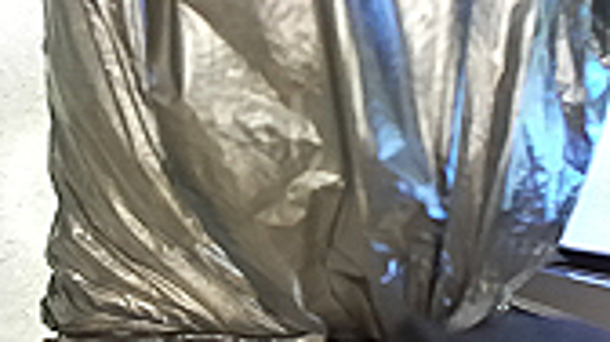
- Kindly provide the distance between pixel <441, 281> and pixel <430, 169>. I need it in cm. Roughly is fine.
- roughly 5 centimeters
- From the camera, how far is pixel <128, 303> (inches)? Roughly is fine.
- roughly 6 inches
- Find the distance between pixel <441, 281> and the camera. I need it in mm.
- roughly 133 millimeters
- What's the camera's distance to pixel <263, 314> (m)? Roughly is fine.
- roughly 0.14 meters
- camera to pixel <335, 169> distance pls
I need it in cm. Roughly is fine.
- roughly 14 centimeters
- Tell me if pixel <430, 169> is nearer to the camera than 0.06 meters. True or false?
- false
